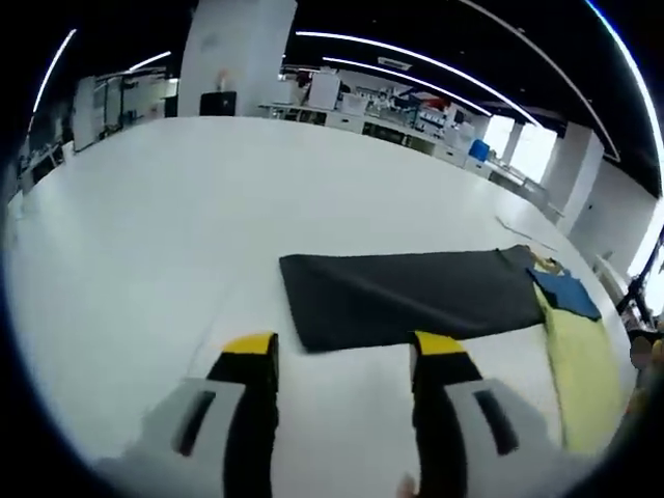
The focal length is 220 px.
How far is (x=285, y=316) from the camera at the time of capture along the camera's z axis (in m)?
0.14

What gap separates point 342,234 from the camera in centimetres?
24.1

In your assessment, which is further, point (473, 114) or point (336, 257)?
point (473, 114)

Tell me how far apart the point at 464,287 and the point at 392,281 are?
3.45 inches

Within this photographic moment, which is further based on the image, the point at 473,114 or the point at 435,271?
the point at 473,114

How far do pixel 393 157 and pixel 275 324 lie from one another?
2.131 ft

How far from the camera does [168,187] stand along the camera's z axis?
0.25 m

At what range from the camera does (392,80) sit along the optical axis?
208.09 inches

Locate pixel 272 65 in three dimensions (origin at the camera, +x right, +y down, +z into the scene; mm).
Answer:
(-877, -2260, 2009)

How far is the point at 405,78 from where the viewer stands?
16.780ft

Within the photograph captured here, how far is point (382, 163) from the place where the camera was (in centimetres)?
54.4

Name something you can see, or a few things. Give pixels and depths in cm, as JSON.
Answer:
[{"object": "white table", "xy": [156, 228], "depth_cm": 17.8}, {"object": "dark template", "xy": [410, 296], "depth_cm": 18.4}]

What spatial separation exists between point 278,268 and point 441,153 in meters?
2.45

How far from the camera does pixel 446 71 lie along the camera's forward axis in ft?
12.90

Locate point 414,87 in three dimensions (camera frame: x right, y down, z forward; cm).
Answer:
(231.2, -487.8, 532.6)

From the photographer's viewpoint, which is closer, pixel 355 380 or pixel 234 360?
pixel 234 360

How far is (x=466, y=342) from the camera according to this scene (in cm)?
15.1

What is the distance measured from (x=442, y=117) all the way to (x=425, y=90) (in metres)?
1.08
